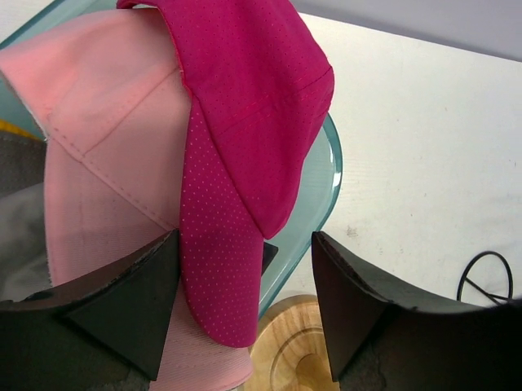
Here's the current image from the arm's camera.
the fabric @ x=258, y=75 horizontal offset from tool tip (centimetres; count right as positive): 0.3
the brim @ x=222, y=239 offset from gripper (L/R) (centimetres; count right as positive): -1.4
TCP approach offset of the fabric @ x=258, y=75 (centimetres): 7.1
